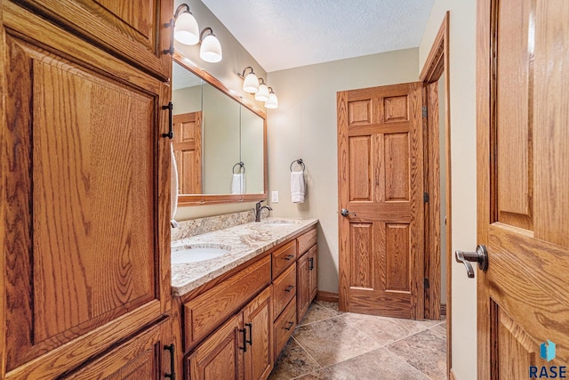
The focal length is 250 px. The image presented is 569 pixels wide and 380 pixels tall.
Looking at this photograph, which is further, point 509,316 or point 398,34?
point 398,34

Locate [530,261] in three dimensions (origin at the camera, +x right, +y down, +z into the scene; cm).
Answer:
(51, 15, 53)

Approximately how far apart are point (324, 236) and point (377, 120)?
1248mm

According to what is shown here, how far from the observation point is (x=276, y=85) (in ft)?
9.24

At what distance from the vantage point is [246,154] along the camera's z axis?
2.42 m

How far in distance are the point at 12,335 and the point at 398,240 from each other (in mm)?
2399

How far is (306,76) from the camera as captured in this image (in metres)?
2.71

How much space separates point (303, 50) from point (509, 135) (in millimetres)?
2196

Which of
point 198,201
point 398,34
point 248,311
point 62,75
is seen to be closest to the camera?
point 62,75

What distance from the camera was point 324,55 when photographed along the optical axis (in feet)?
8.24

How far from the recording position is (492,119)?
0.69 metres

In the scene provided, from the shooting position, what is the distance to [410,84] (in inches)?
88.6

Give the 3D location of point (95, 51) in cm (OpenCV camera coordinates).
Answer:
(-44, -33, 59)

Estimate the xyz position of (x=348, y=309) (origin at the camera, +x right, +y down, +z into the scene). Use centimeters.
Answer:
(61, 113, 239)

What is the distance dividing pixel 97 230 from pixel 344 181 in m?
2.09

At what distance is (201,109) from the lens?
5.87ft

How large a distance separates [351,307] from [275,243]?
1.40 m

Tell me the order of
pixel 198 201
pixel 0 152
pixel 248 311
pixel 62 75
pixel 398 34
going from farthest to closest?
pixel 398 34 → pixel 198 201 → pixel 248 311 → pixel 62 75 → pixel 0 152

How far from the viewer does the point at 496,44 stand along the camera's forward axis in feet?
2.23

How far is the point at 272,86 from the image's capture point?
283 cm

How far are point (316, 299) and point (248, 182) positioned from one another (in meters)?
1.41

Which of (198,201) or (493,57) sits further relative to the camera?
(198,201)
